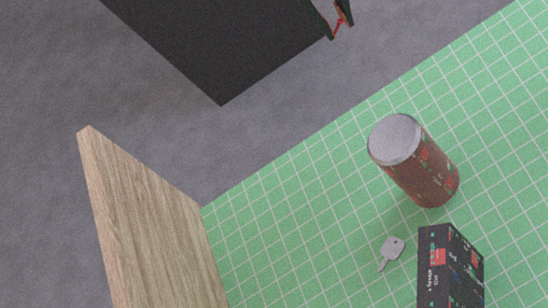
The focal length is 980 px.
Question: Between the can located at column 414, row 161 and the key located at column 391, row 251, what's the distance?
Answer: 13.8 cm.

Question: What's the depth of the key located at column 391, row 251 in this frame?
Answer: 114.9 cm.

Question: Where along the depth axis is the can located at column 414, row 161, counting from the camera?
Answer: 106.5 cm.

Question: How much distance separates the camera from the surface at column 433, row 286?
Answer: 98.8 cm.

